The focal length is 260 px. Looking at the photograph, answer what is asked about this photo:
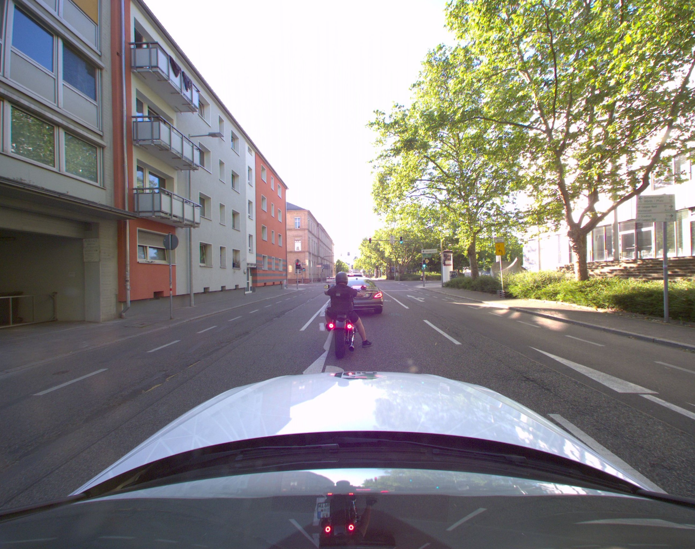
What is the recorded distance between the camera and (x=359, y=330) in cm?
543

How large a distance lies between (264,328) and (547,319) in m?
9.27

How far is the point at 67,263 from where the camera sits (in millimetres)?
9067

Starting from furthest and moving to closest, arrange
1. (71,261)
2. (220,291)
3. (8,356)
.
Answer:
(220,291)
(71,261)
(8,356)

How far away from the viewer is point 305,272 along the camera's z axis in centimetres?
4862

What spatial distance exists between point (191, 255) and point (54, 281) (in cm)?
478

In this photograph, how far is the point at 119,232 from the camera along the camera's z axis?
951cm

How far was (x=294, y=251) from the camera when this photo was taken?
48739mm

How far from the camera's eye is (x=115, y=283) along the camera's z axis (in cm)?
938

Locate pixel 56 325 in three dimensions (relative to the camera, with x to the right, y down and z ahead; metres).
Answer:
(-9.27, 1.62, 8.16)

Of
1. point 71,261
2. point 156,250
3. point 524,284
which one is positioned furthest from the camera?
point 524,284

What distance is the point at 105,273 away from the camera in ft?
29.7

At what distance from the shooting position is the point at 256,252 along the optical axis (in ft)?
73.3

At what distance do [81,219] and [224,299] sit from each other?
31.1ft

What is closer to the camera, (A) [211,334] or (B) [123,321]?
(A) [211,334]

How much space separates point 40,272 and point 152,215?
13.0 ft

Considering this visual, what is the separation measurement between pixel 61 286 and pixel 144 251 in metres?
2.73

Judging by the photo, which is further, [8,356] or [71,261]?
[71,261]

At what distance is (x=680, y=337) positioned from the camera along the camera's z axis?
5804 mm

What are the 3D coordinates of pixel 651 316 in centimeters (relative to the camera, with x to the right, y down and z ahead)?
(886, 129, 771)

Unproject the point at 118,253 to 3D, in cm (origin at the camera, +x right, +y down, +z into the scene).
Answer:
(-854, -71, 951)

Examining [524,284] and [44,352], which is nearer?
[44,352]

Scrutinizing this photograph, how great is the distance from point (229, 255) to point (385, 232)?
38536mm
